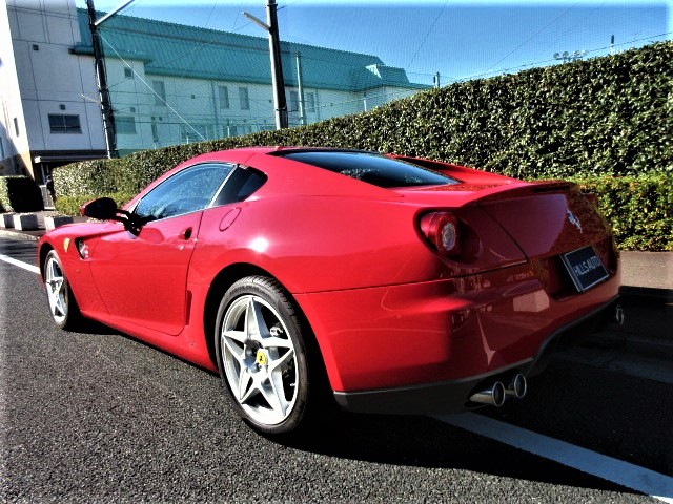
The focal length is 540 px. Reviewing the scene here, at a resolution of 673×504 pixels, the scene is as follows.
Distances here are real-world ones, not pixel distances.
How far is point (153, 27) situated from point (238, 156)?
3596cm

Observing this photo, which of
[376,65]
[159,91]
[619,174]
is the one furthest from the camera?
[159,91]

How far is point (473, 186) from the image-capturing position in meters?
2.72

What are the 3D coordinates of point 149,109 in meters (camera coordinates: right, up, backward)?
(-12.14, 9.27, -35.28)

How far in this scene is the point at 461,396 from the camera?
2.04 m

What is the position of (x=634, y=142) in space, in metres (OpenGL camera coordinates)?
(3.62, 1.33, -6.59)

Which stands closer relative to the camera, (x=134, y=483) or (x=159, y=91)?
(x=134, y=483)

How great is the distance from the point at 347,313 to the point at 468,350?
0.49 metres

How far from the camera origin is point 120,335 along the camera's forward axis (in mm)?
4387

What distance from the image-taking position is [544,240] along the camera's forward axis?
2379 mm

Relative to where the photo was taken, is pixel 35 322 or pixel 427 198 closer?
pixel 427 198

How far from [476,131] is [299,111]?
2427 cm

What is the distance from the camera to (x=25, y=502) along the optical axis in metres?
2.15

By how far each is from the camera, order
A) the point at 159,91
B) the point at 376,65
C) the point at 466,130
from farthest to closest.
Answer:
the point at 159,91, the point at 376,65, the point at 466,130

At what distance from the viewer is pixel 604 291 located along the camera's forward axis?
262cm

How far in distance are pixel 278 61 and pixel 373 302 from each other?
1093cm

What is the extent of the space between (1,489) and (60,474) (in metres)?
0.22

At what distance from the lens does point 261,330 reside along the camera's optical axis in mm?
2547

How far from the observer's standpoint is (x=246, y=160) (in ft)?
9.86

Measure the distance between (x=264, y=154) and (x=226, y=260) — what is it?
2.26ft

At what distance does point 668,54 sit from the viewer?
246 inches

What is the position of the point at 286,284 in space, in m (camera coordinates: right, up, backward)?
(-0.22, -0.14, -2.34)

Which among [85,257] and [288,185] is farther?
[85,257]
